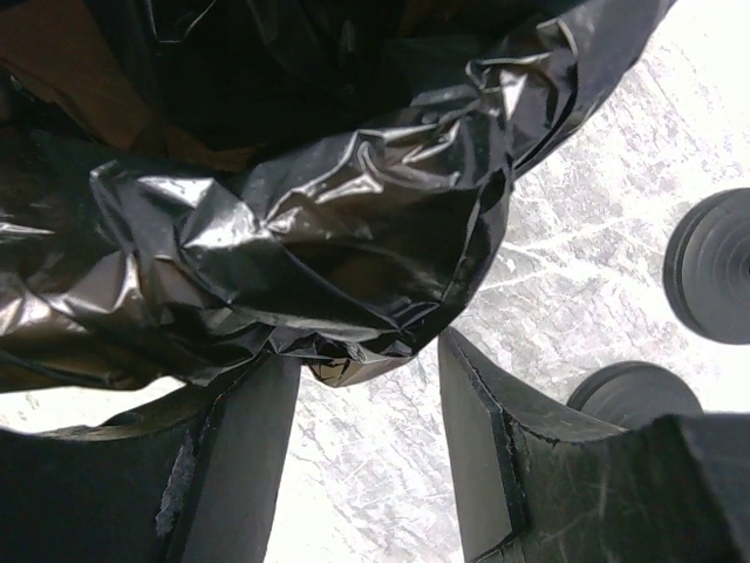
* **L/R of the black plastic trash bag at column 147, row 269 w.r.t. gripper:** left
